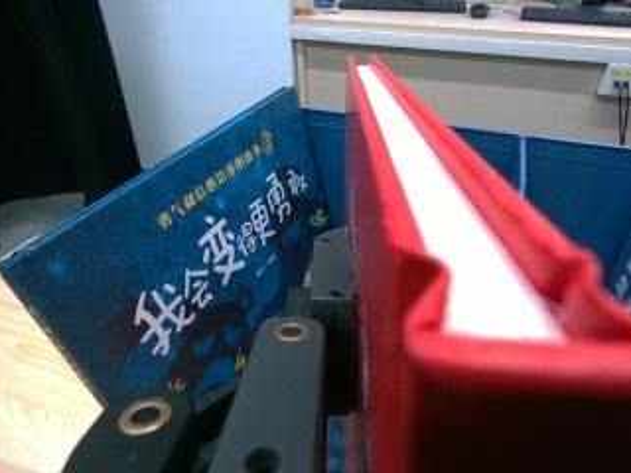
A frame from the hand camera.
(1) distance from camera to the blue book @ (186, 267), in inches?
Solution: Approximately 8.7 inches.
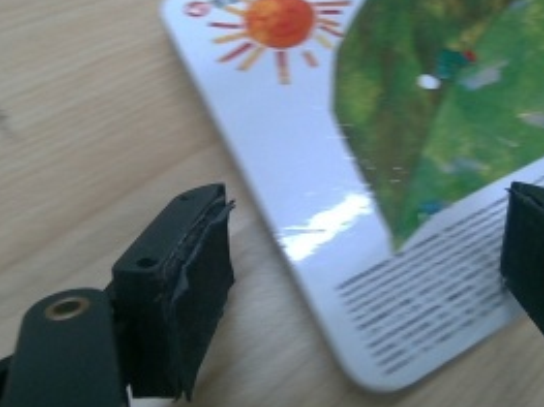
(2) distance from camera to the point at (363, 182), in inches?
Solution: Approximately 4.6 inches.
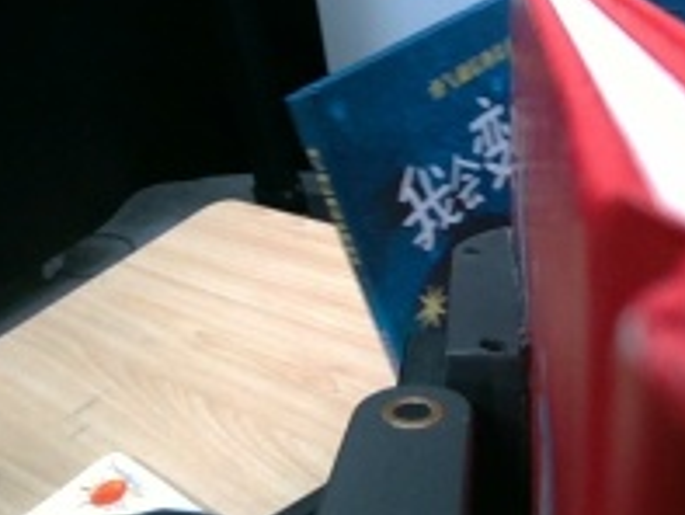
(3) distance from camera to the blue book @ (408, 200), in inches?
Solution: Approximately 11.6 inches.
